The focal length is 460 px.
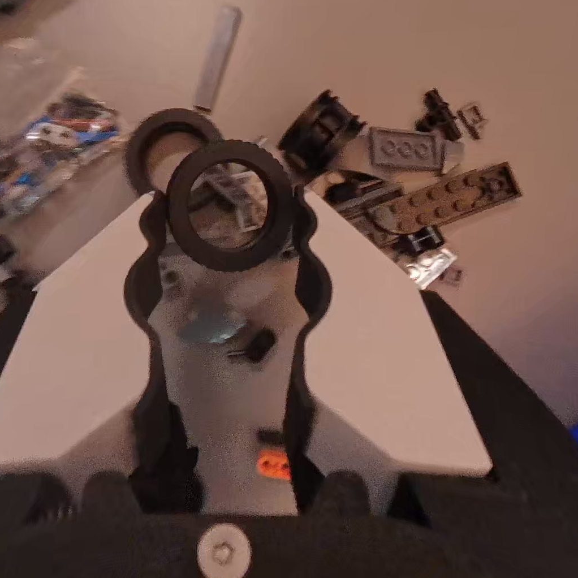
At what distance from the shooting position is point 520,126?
0.674 feet

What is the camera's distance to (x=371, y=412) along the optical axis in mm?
74

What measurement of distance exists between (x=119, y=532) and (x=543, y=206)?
21.0 cm

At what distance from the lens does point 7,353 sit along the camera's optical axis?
0.242 ft

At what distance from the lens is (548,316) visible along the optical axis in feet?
0.687

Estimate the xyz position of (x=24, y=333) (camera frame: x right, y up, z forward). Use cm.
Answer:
(-4.8, -0.8, 7.8)

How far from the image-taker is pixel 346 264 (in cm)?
10.2

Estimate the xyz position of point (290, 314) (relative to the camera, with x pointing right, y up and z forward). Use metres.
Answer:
(-0.001, -0.009, 0.198)

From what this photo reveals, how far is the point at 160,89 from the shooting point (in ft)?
0.616

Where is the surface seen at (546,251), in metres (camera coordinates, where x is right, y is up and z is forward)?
(0.107, 0.018, 0.208)

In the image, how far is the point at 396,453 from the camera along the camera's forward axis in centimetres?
6.9

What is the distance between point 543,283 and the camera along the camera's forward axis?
8.21 inches

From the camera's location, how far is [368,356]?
8.3cm
